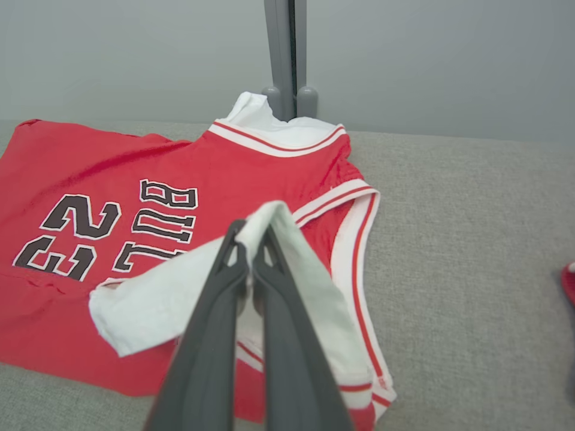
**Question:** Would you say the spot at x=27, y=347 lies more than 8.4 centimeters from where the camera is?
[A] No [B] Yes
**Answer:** B

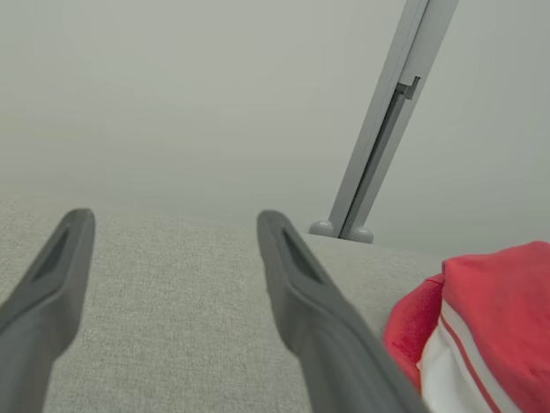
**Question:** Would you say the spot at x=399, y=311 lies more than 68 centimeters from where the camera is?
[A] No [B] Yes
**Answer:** A

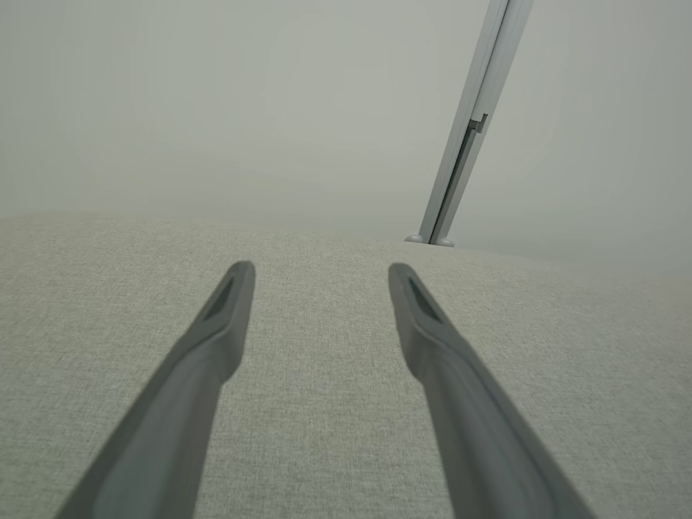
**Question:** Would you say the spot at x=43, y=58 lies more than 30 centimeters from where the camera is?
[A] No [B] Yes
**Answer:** B

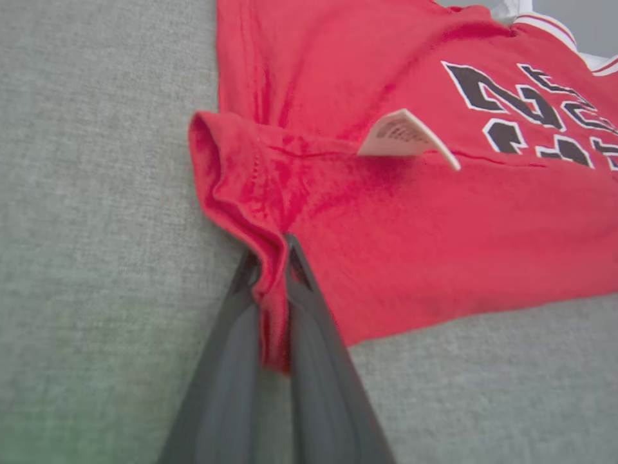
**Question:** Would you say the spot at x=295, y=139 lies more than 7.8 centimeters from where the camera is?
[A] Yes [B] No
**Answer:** A

